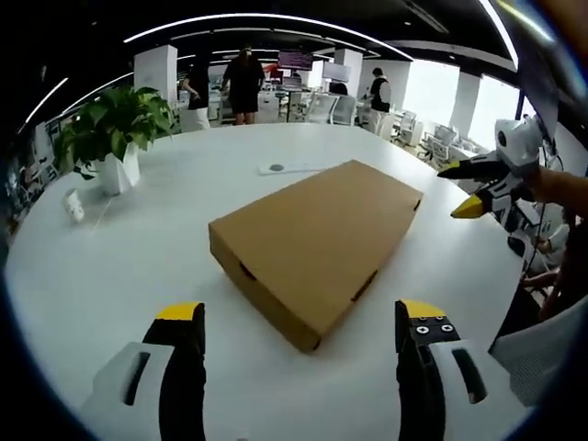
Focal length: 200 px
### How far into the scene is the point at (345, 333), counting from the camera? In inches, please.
Around 7.8 inches.

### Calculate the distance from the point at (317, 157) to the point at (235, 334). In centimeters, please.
approx 53.8 centimeters

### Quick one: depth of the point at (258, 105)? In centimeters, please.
Somewhere near 260.9 centimeters.

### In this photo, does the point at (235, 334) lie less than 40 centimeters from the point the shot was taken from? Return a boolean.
True

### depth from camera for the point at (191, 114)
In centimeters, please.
Its depth is about 234.5 centimeters.

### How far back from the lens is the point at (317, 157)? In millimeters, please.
The camera is 593 millimeters from the point at (317, 157).

